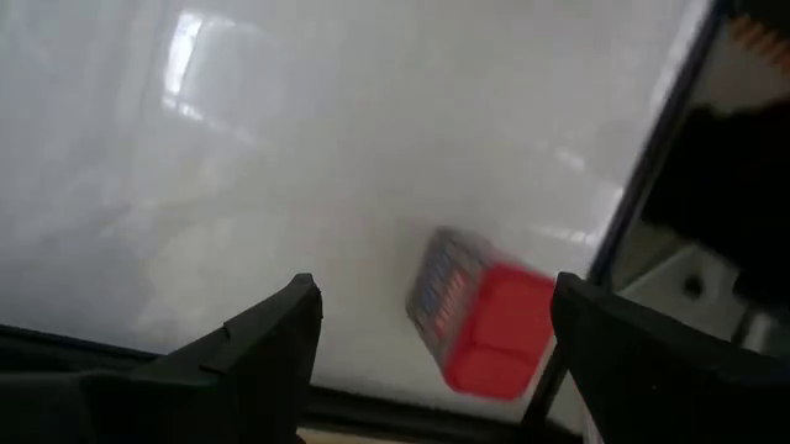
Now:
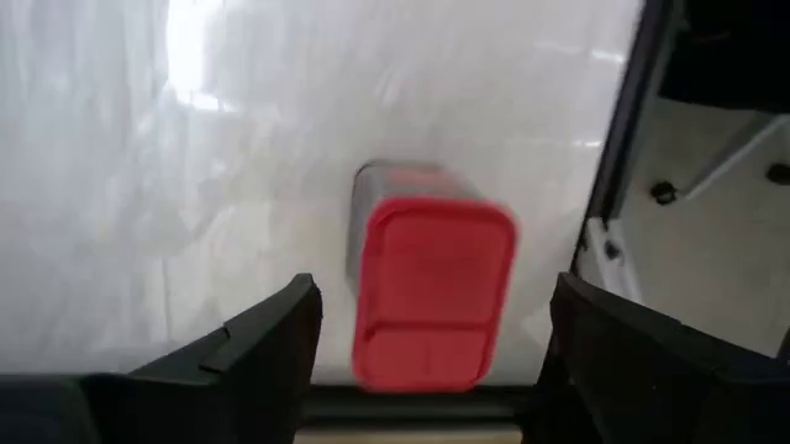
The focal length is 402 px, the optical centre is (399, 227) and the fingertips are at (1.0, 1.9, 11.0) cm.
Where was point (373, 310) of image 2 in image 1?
[473, 333]
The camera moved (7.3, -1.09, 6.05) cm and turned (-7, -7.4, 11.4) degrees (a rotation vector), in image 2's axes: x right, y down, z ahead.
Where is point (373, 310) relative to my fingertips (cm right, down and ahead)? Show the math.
In image 1: (473, 333)
Lens distortion: small
With the camera's turn undone = (473, 333) rotated by (7, 7.4, -11.4) degrees = (541, 263)
Disparity in x = 541 − 373 = 168 px
Pixels from centre = 541 − 399 = 142 px
Depth = (focal length × move right − pixels from centre × move ahead) / disparity = (402 × 7.3 − 142 × 6.05) / 168 = (2934.6 − 859.1) / 168 = 2075.5 / 168 = 12.4 cm
Right of the camera = (x − centre x) × depth / focal length = (373 − 399) × 12.4 / 402 = -0.8 cm
Down from the camera = (y − centre y) × depth / focal length = (310 − 227) × 12.4 / 402 = 2.6 cm
From the fingertips = (right, down, depth) − fingertips = (-0.8, 2.6, 12.4) − (1.0, 1.9, 11.0) = (-1.8, 0.7, 1.4) cm
Would the fingertips close on that exact spot? maybe
